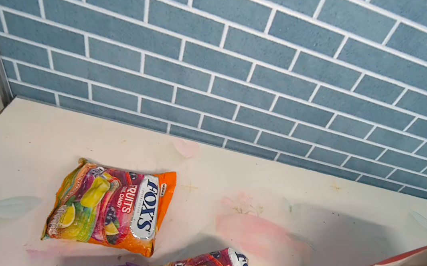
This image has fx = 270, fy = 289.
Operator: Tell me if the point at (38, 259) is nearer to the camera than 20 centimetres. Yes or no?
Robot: No.
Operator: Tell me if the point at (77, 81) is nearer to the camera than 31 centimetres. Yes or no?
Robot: No.
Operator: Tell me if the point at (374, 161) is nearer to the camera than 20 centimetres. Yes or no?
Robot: No.
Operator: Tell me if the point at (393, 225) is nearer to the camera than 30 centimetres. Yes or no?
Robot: No.
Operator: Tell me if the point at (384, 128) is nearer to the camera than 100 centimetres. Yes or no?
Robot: Yes.
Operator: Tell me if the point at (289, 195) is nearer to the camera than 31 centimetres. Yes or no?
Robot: No.
